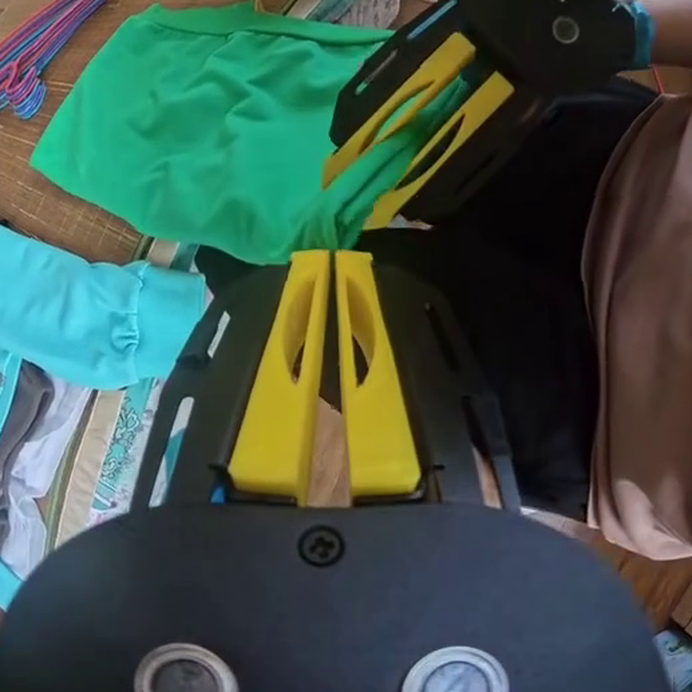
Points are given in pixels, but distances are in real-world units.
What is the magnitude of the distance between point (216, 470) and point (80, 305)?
0.401m

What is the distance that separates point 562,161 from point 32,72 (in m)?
0.734

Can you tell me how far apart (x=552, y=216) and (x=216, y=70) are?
1.250ft

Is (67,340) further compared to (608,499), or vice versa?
(67,340)

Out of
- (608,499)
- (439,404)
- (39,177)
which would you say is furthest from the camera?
(39,177)

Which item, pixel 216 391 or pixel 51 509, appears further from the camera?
pixel 51 509

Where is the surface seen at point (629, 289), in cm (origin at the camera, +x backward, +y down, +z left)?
(-21.2, -2.7, -19.0)

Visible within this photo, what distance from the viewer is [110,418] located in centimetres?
38.6

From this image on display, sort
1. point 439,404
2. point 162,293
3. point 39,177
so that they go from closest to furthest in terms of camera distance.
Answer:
point 439,404, point 162,293, point 39,177

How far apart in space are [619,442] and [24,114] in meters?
0.872

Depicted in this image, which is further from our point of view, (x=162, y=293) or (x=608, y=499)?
(x=162, y=293)

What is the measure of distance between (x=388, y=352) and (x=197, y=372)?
44 mm

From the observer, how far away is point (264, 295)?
0.329ft

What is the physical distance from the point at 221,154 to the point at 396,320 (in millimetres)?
328

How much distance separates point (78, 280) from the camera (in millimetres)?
361

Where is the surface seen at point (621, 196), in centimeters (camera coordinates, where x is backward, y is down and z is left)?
(-21.7, -9.6, -20.2)

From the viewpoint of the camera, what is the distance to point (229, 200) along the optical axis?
0.326m

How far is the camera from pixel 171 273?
1.181ft

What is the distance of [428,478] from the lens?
69 mm

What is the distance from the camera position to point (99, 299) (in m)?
0.356

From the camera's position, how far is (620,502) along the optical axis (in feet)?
0.728

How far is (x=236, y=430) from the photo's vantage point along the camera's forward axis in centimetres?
7.4

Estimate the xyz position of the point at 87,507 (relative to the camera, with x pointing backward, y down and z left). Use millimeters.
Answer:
(-394, 219, 310)
